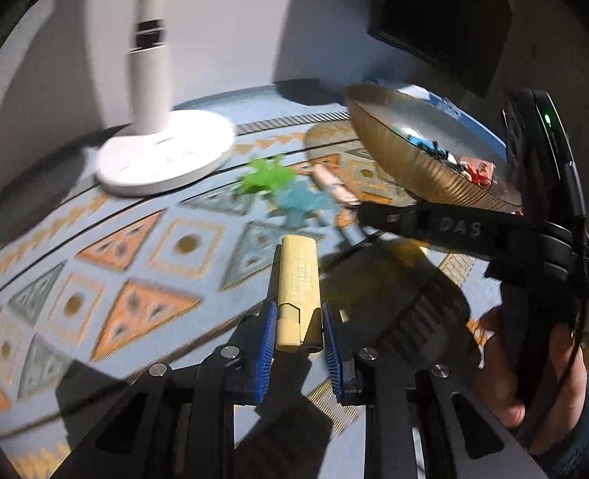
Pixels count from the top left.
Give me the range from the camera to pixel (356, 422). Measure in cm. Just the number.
10.1
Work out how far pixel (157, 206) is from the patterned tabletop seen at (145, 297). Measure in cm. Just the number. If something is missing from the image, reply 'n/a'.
8.0
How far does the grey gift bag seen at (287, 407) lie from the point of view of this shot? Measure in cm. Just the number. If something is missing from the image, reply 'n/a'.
n/a
